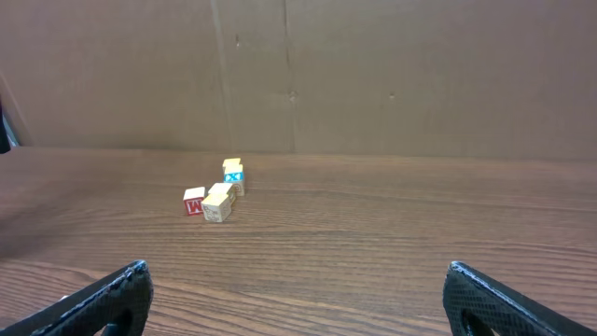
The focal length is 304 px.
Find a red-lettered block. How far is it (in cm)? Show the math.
Location: (194, 199)
Endpoints: (194, 187), (194, 215)
Size in the image = 215 - 187 = 28 px
Real size ≈ 4.1 cm
Distance = focal length · real size / size in the image = 304 · 4.1 / 28 = 44.5 cm
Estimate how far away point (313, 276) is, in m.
0.338
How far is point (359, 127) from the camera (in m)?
0.605
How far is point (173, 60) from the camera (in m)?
0.639
